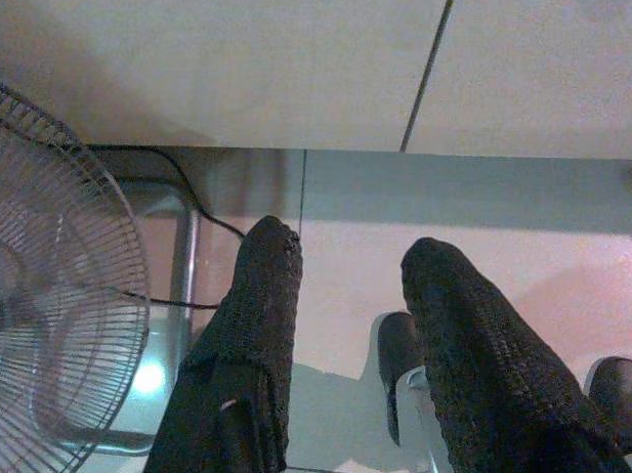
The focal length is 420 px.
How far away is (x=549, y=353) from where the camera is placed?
0.211ft

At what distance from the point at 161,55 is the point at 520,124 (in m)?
0.37

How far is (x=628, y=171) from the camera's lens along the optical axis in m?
0.60

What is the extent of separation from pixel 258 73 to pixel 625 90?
32.9 cm

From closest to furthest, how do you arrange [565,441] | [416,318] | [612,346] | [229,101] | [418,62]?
[565,441]
[416,318]
[418,62]
[229,101]
[612,346]

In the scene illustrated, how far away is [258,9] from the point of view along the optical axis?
0.29m

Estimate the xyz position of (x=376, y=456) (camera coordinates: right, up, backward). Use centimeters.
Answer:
(8.7, -31.7, -59.2)

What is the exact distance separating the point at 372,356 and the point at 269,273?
1.842 ft

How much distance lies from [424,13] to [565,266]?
0.47 metres

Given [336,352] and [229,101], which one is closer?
[229,101]

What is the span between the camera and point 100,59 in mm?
375

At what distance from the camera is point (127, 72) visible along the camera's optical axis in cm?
39.2

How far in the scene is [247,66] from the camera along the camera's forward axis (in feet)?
1.22

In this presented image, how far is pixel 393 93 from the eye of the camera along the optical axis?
0.40m

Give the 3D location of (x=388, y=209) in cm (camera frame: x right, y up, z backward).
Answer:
(11.0, 4.0, -62.7)

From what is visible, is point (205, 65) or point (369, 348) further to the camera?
point (369, 348)

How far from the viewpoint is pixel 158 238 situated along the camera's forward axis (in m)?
0.66
